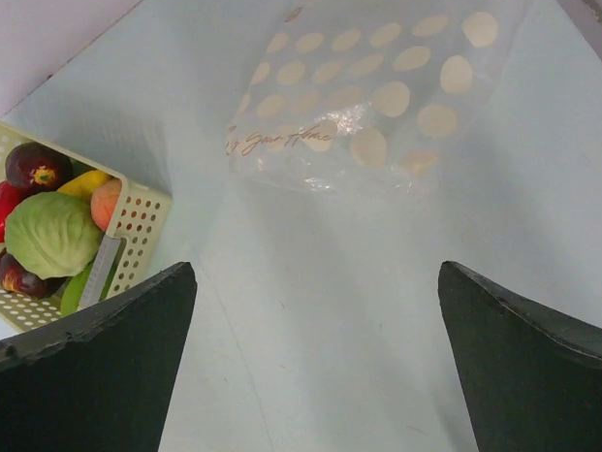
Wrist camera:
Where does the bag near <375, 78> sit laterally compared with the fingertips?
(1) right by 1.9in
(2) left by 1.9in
(1) right by 1.9in
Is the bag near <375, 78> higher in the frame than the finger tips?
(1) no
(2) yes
(2) yes
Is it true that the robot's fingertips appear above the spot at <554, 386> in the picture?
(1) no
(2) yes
(2) yes
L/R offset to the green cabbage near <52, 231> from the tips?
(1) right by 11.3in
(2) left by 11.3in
(2) left by 11.3in
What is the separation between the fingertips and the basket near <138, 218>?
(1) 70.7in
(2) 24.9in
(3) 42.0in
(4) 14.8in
(4) 14.8in
